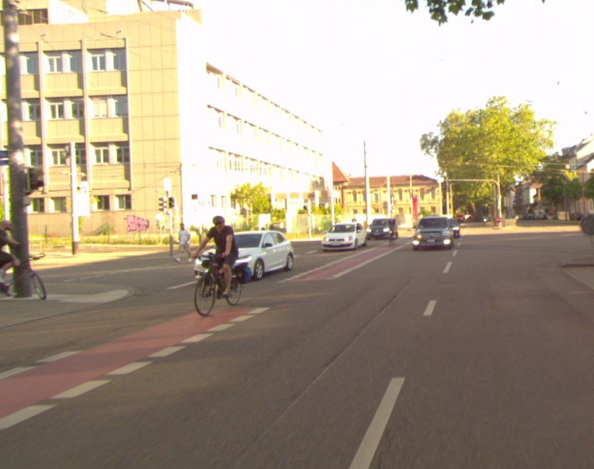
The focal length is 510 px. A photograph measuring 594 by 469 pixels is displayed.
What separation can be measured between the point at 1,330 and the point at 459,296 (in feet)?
28.9

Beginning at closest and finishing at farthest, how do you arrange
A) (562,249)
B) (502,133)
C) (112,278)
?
1. (112,278)
2. (562,249)
3. (502,133)

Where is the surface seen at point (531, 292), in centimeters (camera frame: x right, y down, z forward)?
(545, 138, 1097)

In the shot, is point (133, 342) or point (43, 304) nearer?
point (133, 342)

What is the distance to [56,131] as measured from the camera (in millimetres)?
59639

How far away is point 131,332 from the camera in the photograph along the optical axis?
9.89 meters

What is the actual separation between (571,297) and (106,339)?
28.6 feet

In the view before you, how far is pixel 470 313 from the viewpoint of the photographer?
914cm

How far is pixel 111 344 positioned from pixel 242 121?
62.3 metres

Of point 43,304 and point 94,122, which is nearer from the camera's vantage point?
point 43,304

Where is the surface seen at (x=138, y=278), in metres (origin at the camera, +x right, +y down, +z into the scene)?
(-4.98, 1.50, 19.99)

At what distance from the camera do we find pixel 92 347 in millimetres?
8918

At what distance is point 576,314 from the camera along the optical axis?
8.10m

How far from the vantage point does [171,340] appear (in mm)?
8719

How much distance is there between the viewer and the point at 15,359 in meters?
8.66

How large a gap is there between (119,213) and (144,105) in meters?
11.1

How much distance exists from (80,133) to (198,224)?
1449 centimetres

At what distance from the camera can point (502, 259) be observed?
64.0ft

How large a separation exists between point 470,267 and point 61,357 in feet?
41.1

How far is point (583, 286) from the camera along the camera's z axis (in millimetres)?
11075

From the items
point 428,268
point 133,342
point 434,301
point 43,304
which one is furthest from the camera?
point 428,268

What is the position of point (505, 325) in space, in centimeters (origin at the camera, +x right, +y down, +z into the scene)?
(342, 153, 786)
